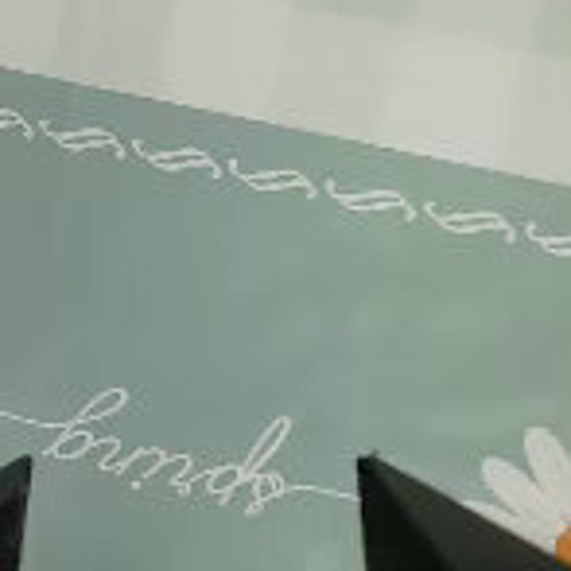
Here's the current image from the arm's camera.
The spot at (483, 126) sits 31.3 cm from the camera.
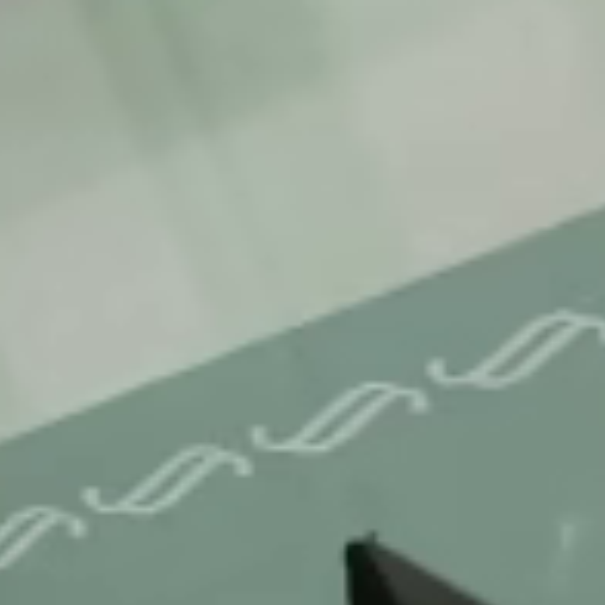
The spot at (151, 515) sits 27.8 cm from the camera.
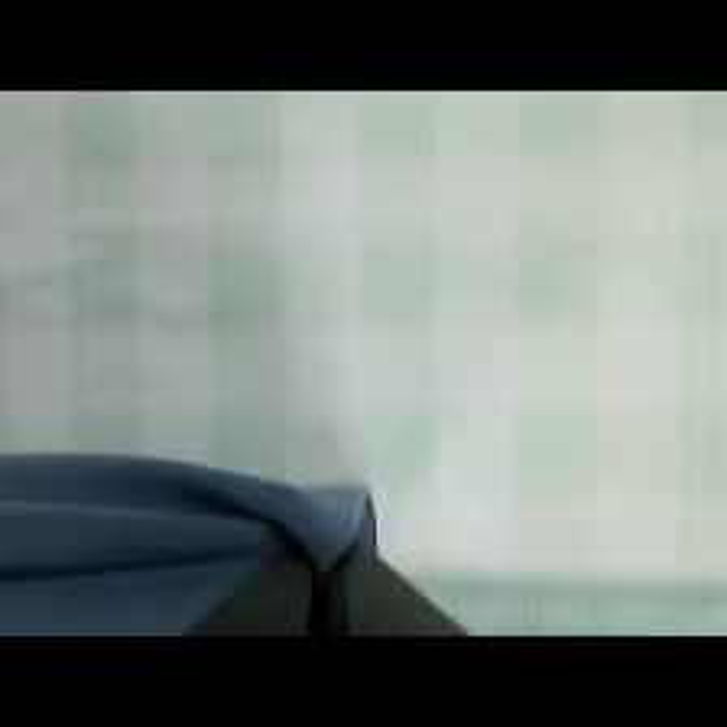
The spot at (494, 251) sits 38.2 cm from the camera.
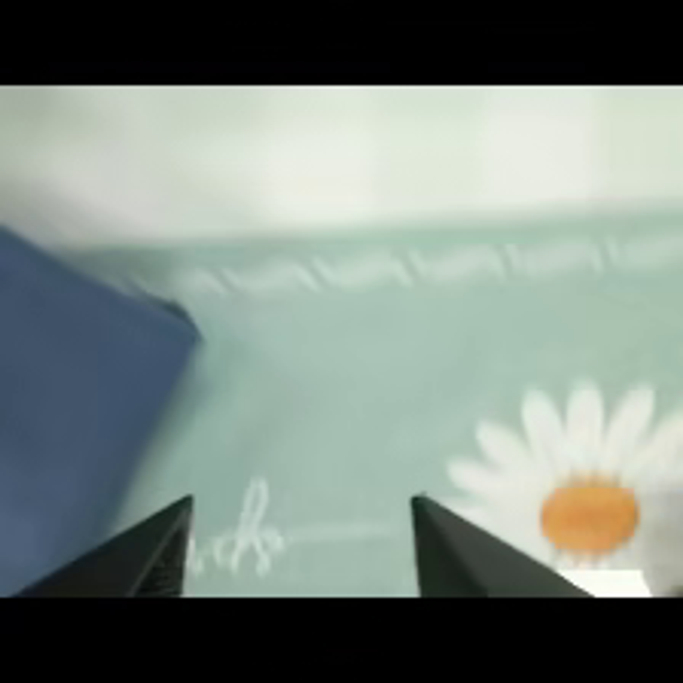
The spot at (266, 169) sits 26.2 cm from the camera.
